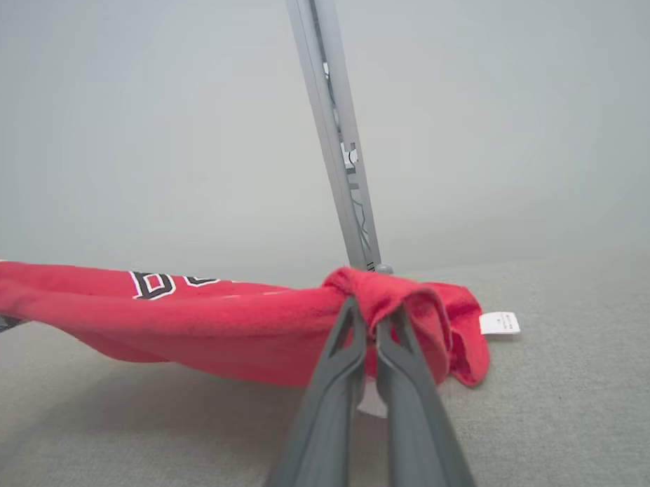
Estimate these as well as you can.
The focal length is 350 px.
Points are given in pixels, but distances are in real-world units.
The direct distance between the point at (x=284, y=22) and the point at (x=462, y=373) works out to 61.1cm.
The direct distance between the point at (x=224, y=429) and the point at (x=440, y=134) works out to 55.8cm.
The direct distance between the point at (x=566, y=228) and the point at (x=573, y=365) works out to 48.5cm.
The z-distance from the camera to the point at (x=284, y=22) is 60.8cm.
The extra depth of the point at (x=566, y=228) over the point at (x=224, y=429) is 35.4cm.
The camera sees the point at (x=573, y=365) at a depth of 23.0cm.
